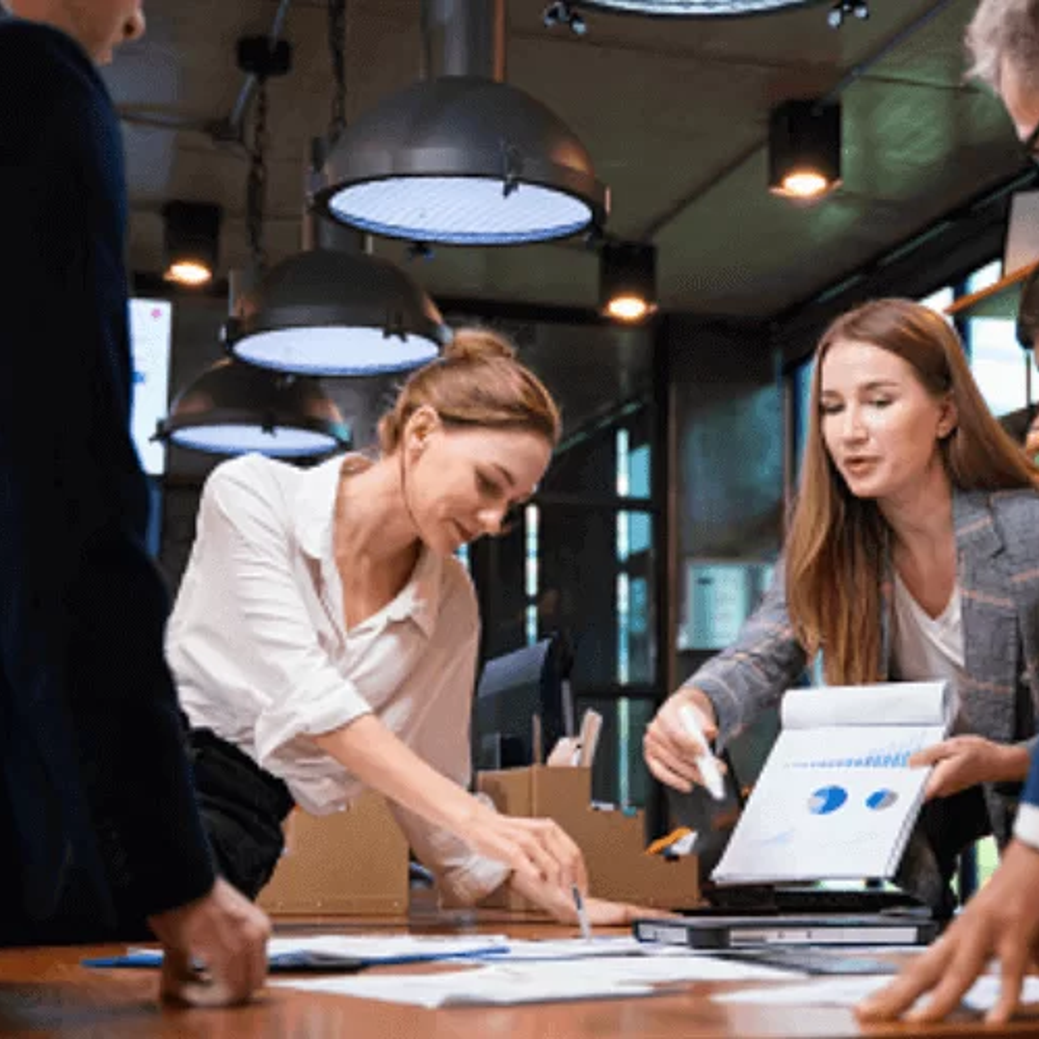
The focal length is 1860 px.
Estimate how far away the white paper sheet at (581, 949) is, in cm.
178.7
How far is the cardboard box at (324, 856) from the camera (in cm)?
295.1
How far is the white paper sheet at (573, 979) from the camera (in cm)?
139.8
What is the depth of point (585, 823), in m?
3.04
